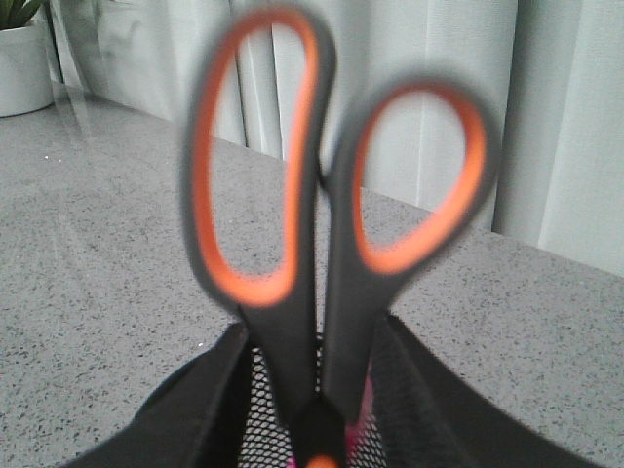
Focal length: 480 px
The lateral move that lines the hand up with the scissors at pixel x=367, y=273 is 1.1 cm right.
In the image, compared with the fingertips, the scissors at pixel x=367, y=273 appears higher.
